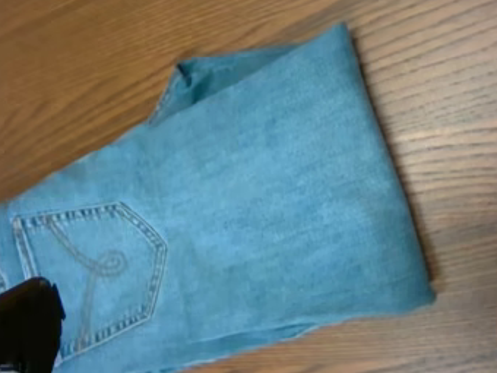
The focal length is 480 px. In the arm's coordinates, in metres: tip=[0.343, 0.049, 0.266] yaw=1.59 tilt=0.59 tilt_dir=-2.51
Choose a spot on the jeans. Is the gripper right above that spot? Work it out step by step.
Jeans: pixel (218, 237)
Going straight down, the gripper lands at: (415, 193)
Error right in the picture ~ -0.146 m
Error up in the picture ~ -0.037 m
Picture right, in the arm's axes = (cos(yaw), sin(yaw)) = (cos(1.59), sin(1.59)) = (-0.019, 1.000)
Picture up, in the arm's axes = (-sin(yaw), cos(yaw)) = (-1.000, -0.019)
Move = error right * picture right + error up * picture up = -0.146 * (-0.019, 1.000) + (-0.037) * (-1.000, -0.019) = (0.040, -0.145) m
Goal = tip + move = (0.343, 0.049) + (0.040, -0.145) = (0.383, -0.096) m
Distance to move = sqrt(0.040**2 + (-0.145)**2) = 0.150 m
Lined up (within 0.02 m)? 0.150 >= 0.02, so no
